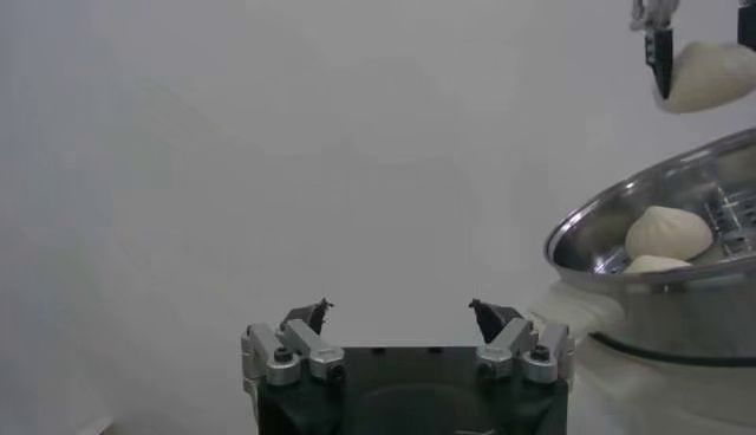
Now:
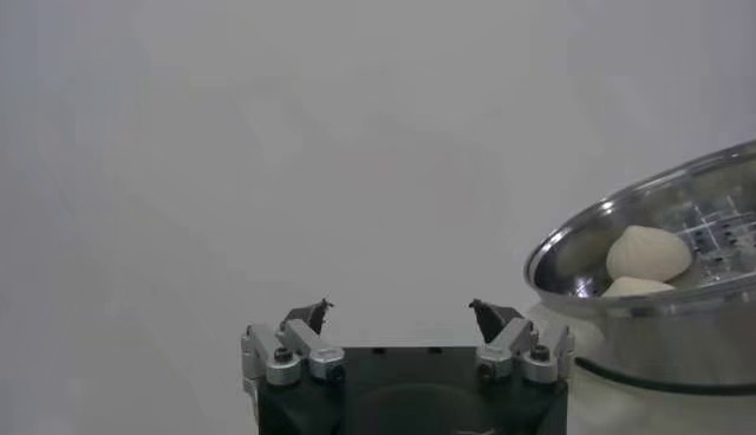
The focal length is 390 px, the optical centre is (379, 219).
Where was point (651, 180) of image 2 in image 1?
[673, 160]
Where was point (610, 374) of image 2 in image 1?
[628, 348]
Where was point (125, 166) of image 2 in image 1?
[154, 151]
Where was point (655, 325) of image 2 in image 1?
[674, 301]
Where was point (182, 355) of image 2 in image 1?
[211, 332]
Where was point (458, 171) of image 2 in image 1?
[477, 154]
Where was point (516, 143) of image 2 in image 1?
[536, 125]
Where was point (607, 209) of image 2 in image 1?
[628, 189]
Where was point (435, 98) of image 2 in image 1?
[454, 80]
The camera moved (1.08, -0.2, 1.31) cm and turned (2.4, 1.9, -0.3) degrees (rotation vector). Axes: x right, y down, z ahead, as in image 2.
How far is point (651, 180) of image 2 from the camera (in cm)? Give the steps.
Match in image 1: (673, 160)
Lens distortion: small
With the camera's turn undone = (673, 160) rotated by (-2.4, -1.9, 0.3) degrees = (652, 179)
Parallax in x = 652 - 651 = 1 px, too small to triangulate
Depth by eye ≈ 44.3 cm
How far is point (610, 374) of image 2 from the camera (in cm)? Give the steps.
Match in image 1: (628, 348)
Lens distortion: small
With the camera's turn undone = (628, 348) rotated by (-2.4, -1.9, 0.3) degrees = (613, 365)
Parallax in y = 365 - 374 = -9 px, too small to triangulate
Depth by eye ≈ 29.8 cm
